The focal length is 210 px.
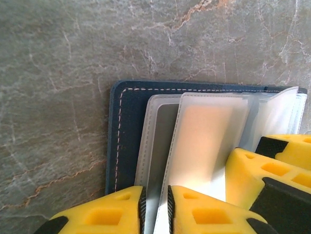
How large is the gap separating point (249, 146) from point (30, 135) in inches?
4.80

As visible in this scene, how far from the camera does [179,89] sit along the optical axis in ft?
0.30

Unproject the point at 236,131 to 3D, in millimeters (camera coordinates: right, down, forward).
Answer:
(47, 8, 120)

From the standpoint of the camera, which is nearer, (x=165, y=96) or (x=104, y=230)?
(x=104, y=230)

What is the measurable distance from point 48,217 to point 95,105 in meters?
0.05

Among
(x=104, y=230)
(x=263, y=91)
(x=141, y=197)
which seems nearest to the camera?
(x=104, y=230)

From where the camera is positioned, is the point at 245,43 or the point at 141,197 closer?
the point at 141,197

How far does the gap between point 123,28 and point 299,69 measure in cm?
14.2

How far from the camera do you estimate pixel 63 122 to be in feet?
0.24

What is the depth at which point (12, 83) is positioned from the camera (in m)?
0.06

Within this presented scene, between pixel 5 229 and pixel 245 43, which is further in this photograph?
pixel 245 43

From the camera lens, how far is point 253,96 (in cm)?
12.3

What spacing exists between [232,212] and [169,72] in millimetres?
59

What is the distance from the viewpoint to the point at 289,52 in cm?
13.8

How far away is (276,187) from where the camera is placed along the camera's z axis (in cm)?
8.0

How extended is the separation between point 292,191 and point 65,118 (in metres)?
0.09

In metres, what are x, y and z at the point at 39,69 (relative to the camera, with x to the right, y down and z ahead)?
(-0.036, -0.015, 0.063)

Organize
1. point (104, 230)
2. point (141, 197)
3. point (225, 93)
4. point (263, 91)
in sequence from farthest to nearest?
point (263, 91)
point (225, 93)
point (141, 197)
point (104, 230)

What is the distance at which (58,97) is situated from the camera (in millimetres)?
69

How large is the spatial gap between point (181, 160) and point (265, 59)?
82 mm

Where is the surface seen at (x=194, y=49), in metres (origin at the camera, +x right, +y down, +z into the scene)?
(0.018, -0.030, 0.094)

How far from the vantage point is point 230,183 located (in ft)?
0.37

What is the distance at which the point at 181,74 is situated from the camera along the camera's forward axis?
0.09 m
